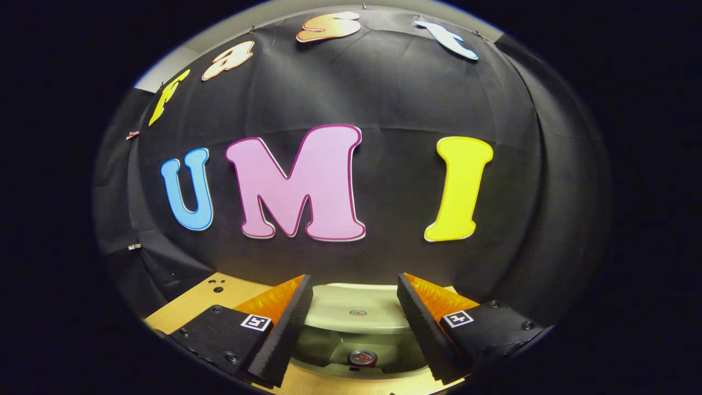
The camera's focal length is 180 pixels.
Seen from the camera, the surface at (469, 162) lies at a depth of 331 millimetres.
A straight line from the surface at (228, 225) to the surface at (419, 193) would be 552 millimetres long.
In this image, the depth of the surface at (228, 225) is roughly 455 millimetres.
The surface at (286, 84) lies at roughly 311 millimetres from the camera.
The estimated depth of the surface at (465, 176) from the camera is 345 millimetres.
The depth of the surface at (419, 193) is 375 millimetres.
